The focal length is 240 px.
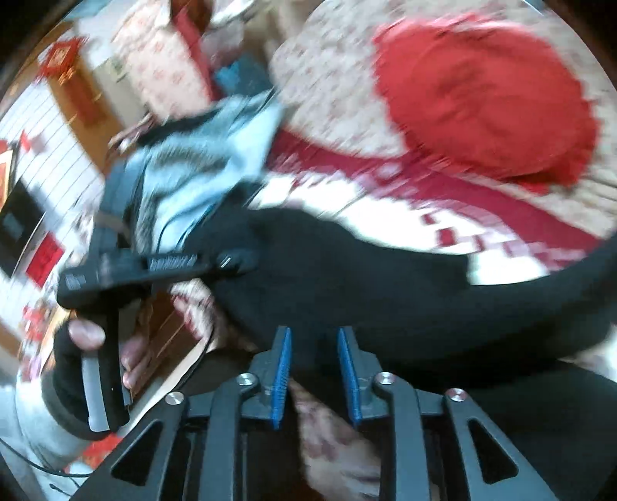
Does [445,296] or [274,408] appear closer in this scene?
[274,408]

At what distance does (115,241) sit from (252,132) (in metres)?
0.461

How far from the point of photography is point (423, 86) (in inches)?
10.42

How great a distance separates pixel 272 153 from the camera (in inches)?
19.27

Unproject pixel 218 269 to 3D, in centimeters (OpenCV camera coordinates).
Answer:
(-7.8, -0.3, 19.3)

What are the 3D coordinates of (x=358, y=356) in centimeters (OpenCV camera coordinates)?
(2.0, 3.5, 9.3)

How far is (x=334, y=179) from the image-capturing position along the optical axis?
340 millimetres

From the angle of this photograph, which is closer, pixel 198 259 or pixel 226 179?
pixel 198 259

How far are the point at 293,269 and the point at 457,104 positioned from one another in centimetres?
35.5

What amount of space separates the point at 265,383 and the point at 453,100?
1.386ft

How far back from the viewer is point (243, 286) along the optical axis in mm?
205

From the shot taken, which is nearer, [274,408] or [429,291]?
[274,408]

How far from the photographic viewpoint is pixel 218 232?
26.4 cm

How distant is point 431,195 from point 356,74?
0.470m

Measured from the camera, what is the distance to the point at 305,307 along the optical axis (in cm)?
17.6

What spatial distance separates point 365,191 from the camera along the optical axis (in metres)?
0.275

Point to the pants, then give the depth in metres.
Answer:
(347, 270), 0.178 metres

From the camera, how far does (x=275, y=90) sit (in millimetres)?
524
